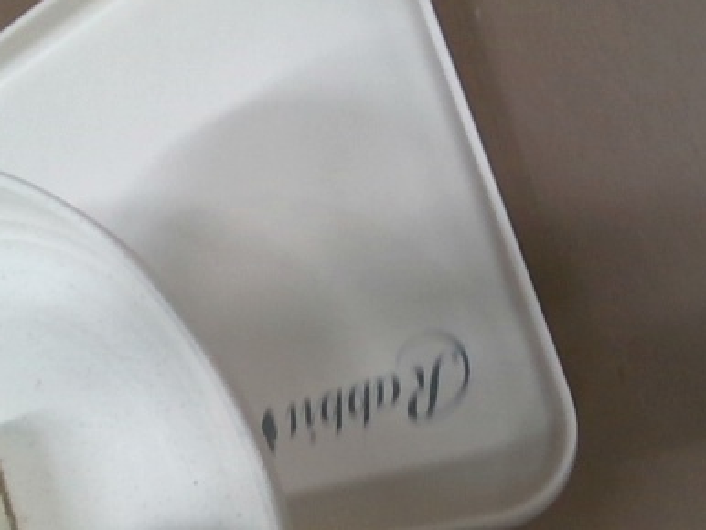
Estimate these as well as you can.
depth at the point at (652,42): 196 mm
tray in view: yes
